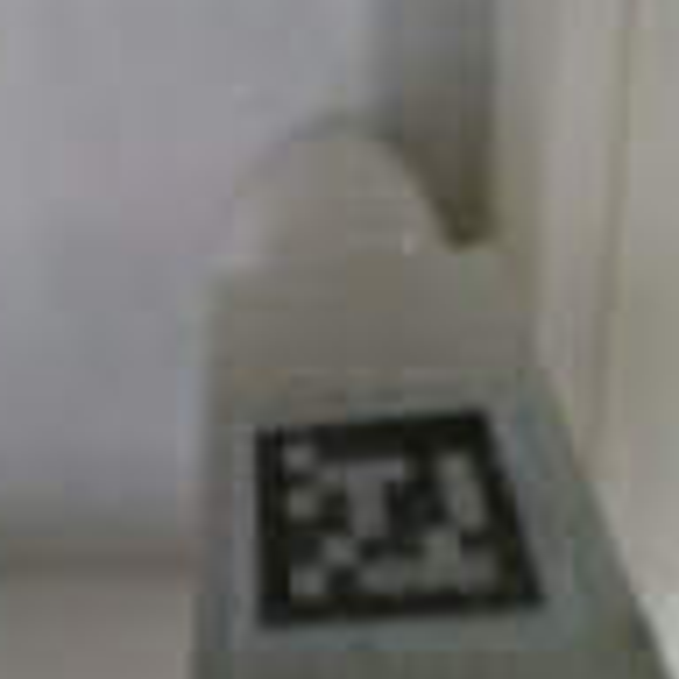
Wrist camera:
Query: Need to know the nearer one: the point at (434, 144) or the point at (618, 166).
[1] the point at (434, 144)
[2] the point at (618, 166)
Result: [2]
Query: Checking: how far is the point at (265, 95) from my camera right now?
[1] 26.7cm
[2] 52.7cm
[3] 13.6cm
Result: [3]
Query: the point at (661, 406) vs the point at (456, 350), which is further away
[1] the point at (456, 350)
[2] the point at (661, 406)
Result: [2]
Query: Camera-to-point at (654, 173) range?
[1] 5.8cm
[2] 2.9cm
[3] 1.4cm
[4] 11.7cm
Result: [4]
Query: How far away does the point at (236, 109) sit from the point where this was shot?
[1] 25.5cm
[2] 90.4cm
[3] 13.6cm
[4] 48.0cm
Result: [3]
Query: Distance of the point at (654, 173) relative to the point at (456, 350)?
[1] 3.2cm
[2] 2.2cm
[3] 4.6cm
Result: [1]
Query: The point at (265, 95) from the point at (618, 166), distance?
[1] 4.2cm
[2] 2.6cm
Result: [1]
